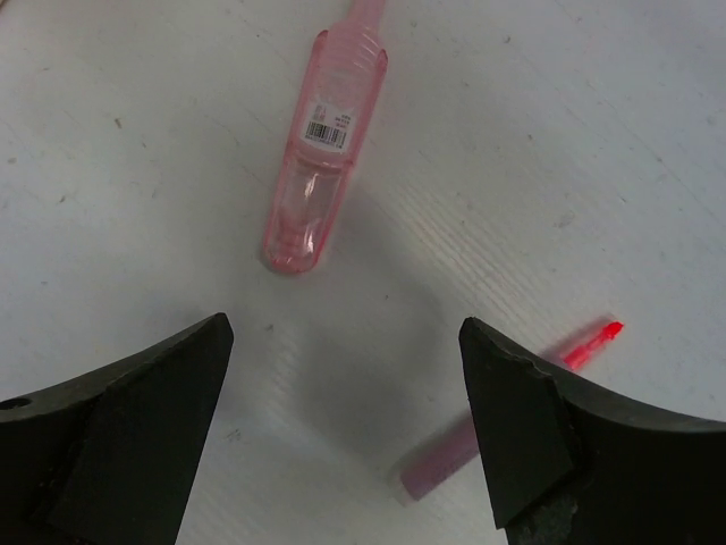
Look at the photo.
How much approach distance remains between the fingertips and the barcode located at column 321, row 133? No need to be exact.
0.05 metres
